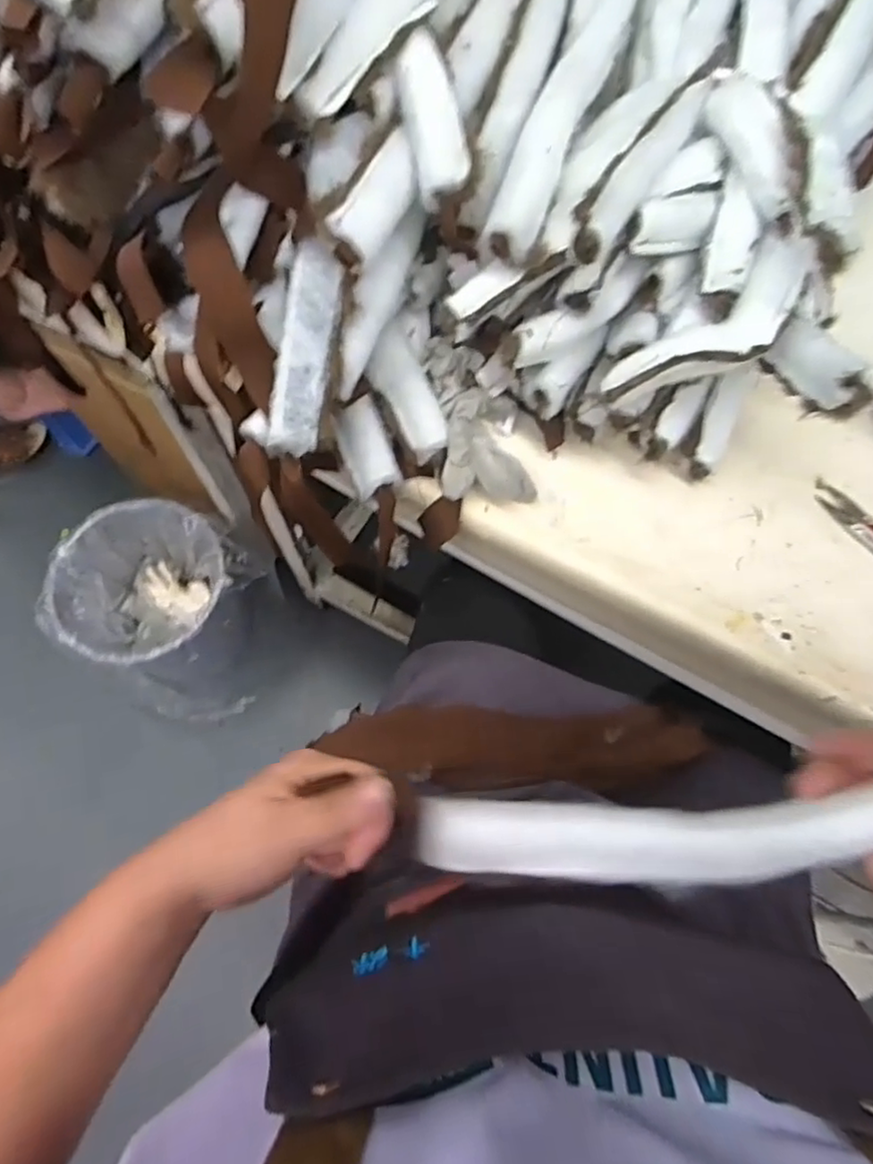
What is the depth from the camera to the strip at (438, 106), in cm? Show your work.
Edge pixels: (411, 32), (449, 192)
True span across the line of sight ≈ 10.8 cm
Span in the image = √((449 - 411)² + (192 - 32)²) = 164 px
Focal length ≈ 650 px
Distance from the camera = focal length × true span / span in the image = 650 × 10.8 / 164 = 42.8 cm
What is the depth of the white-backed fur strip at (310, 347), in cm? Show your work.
Edge pixels: (322, 239), (289, 455)
True span across the line of sight ≈ 14.3 cm
Span in the image = √((322 - 289)² + (455 - 239)²) = 219 px
Distance from the camera = focal length × true span / span in the image = 650 × 14.3 / 219 = 42.4 cm
